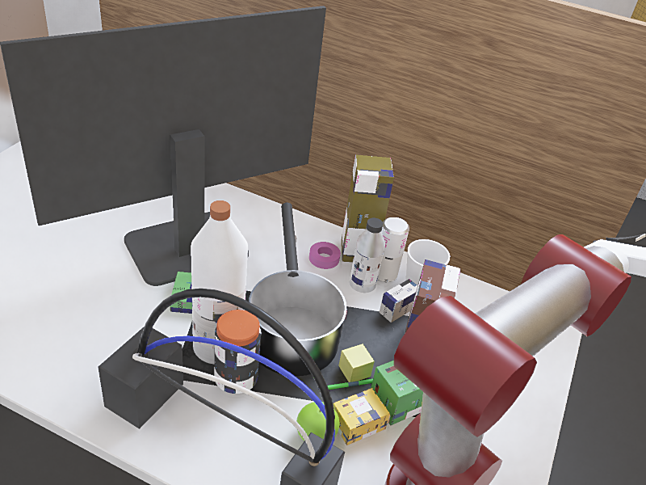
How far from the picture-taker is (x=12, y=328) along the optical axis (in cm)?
117.5

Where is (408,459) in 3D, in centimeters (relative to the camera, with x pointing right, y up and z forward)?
(11.6, -29.6, 91.7)

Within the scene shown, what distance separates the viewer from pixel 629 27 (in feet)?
4.001

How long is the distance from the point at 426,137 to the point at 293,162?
33.5 centimetres

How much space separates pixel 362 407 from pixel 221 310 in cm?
27.5

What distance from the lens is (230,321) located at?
1062 millimetres

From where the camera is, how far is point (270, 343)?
112.2 centimetres

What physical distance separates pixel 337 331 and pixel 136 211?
1.886ft

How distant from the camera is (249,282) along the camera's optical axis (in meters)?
1.328

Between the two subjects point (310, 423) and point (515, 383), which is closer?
point (515, 383)

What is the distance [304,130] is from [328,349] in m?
0.454

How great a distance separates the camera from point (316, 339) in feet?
3.640

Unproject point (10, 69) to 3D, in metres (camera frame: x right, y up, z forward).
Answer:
(-0.456, 0.253, 0.982)

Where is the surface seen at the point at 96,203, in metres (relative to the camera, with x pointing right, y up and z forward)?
(-0.405, 0.070, 1.200)

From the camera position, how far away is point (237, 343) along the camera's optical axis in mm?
1037

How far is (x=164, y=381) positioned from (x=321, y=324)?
325 millimetres

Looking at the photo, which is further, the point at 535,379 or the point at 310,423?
the point at 535,379

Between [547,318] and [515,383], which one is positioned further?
[547,318]

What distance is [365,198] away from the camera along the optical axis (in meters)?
1.299

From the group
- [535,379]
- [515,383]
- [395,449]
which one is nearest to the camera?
[515,383]

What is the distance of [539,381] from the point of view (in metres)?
1.217

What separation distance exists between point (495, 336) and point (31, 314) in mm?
859

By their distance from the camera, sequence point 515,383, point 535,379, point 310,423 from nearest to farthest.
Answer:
point 515,383, point 310,423, point 535,379
